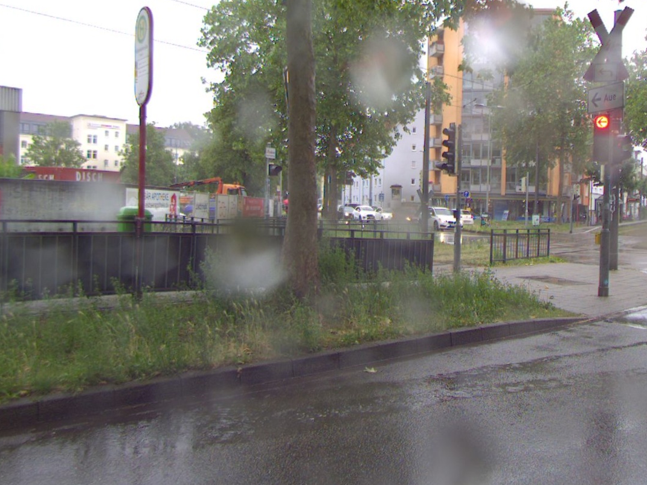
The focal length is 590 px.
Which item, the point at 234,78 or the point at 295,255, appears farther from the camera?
the point at 234,78

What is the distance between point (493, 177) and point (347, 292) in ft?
200

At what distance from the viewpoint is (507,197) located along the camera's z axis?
2612 inches

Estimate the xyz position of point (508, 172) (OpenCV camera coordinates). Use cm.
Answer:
(2090, -756, 6501)

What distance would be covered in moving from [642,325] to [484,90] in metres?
50.6

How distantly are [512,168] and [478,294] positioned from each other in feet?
196

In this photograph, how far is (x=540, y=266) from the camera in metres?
14.8

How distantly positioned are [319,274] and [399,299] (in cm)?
132

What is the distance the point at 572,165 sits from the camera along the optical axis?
34.8ft

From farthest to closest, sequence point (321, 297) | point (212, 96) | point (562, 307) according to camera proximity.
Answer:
point (212, 96)
point (562, 307)
point (321, 297)

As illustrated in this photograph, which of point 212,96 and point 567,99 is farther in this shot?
point 212,96

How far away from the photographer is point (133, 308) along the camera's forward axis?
7.03 metres

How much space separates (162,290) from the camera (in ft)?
24.1

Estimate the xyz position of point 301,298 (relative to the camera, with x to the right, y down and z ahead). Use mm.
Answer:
(-229, 613, 6879)

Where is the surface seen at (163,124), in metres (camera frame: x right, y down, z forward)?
(-16.65, -12.02, 63.72)

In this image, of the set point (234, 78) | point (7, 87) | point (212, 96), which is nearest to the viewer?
point (7, 87)

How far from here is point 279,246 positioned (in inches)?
280

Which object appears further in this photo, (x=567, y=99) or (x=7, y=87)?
(x=7, y=87)

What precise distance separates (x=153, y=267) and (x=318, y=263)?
2.08 m

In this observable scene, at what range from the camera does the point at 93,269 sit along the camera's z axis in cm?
727

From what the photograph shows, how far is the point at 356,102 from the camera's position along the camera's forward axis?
2993 cm

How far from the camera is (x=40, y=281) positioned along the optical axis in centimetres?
697

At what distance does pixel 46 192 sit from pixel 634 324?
52.6ft
